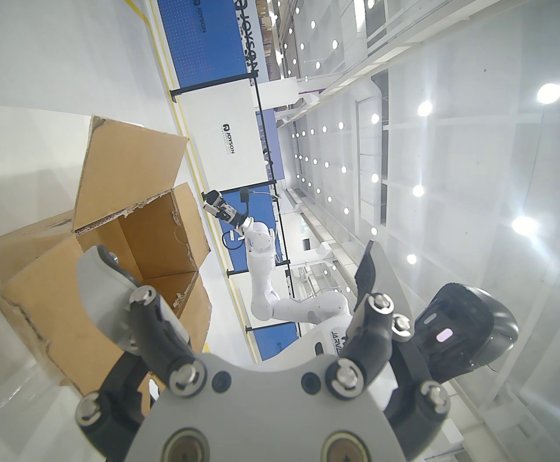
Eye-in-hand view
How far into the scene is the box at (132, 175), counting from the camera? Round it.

approximately 0.3 m

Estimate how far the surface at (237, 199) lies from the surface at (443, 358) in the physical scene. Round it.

approximately 3.0 m

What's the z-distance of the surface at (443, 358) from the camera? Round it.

approximately 0.4 m

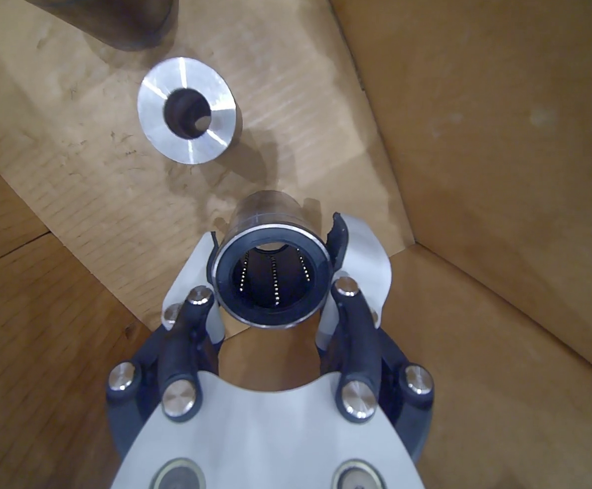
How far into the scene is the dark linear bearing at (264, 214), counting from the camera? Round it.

approximately 0.1 m

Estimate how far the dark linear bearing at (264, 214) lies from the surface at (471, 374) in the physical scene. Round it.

approximately 0.1 m

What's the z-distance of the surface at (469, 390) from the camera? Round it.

approximately 0.1 m

